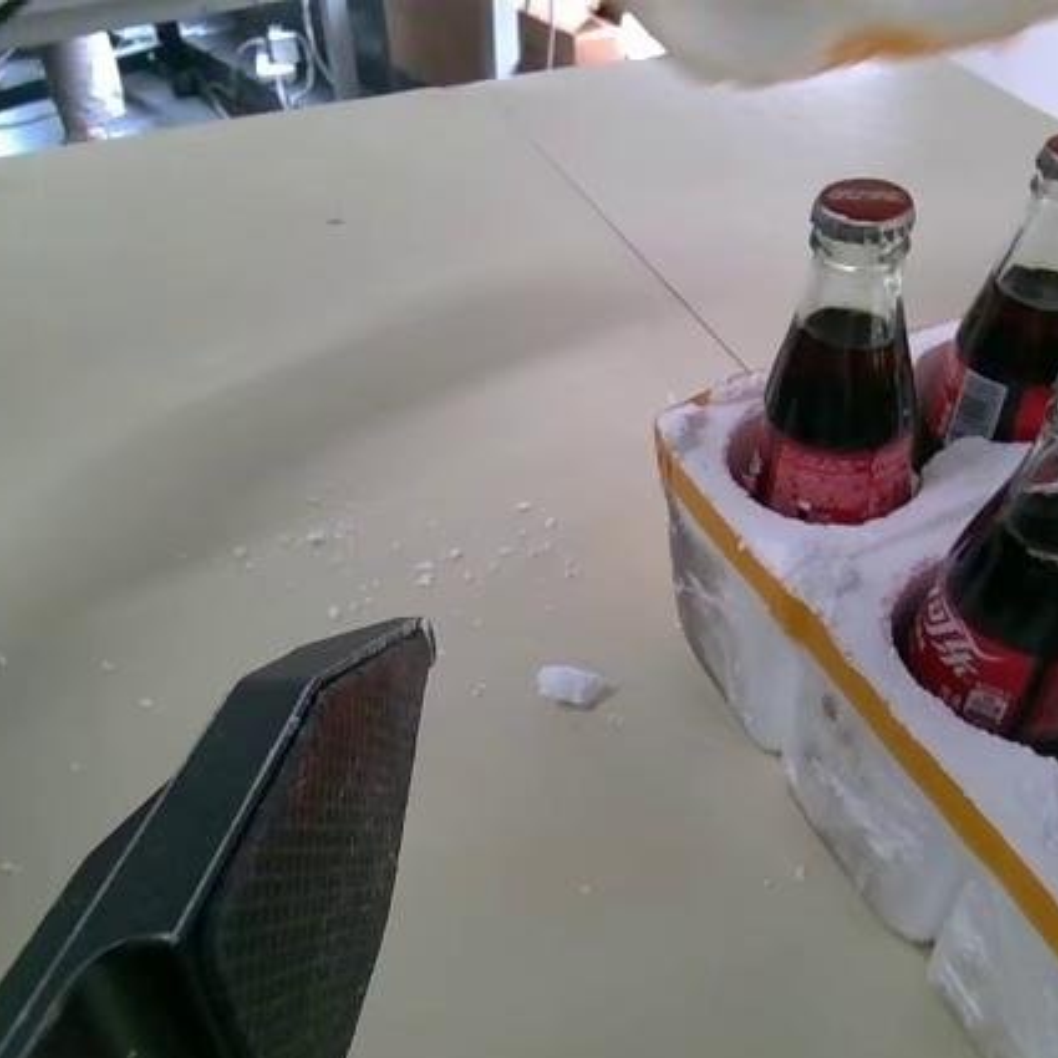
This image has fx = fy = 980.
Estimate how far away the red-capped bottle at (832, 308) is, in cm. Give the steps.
True span ~ 10.1 cm
Opposite edges: (826, 522), (836, 183)
Span in the image = sqrt((836 - 826)**2 + (522 - 183)**2) = 339 px
Depth = focal length * true span / span in the image = 980 * 10.1 / 339 = 29.2 cm
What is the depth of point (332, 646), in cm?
9.0
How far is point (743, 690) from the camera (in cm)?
33.7
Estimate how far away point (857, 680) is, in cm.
26.2
